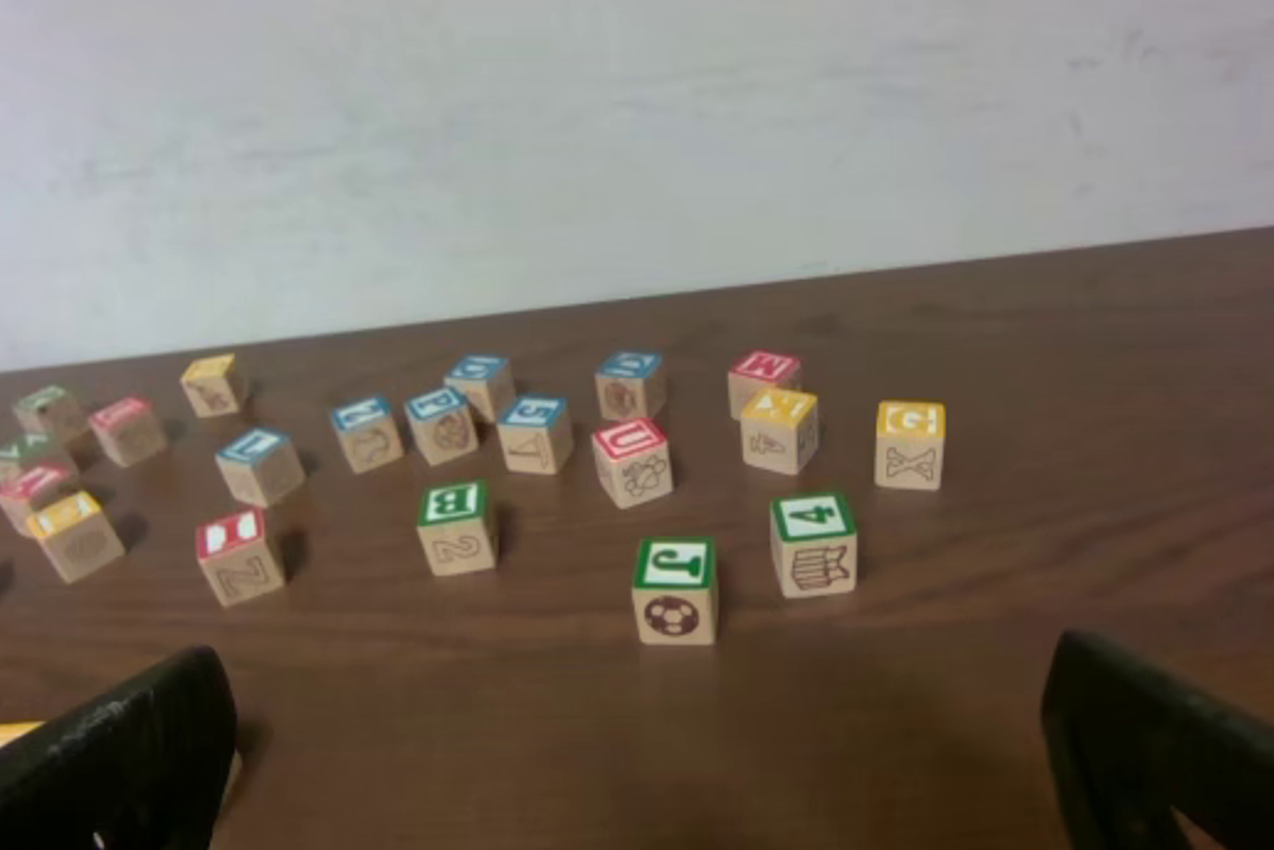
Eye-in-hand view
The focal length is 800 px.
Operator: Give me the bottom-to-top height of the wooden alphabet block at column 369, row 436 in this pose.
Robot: around 32mm
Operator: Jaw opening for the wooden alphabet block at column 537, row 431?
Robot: around 38mm
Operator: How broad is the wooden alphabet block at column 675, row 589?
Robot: around 32mm
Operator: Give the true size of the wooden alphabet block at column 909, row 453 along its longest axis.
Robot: around 41mm
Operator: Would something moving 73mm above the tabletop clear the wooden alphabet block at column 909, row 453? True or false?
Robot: true
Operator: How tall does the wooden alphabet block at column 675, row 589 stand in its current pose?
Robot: around 31mm
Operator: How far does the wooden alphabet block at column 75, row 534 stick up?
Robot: around 31mm
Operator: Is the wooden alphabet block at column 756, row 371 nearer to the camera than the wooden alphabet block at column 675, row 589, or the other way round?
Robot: the wooden alphabet block at column 675, row 589
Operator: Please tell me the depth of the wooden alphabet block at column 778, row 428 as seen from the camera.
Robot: around 394mm
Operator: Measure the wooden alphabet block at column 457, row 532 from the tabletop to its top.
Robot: around 32mm
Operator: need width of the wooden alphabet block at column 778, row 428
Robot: around 38mm
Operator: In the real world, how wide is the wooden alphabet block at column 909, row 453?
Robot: around 29mm
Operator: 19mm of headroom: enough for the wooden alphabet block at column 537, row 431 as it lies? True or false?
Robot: false
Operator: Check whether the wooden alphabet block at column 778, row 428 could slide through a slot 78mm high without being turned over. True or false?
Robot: true
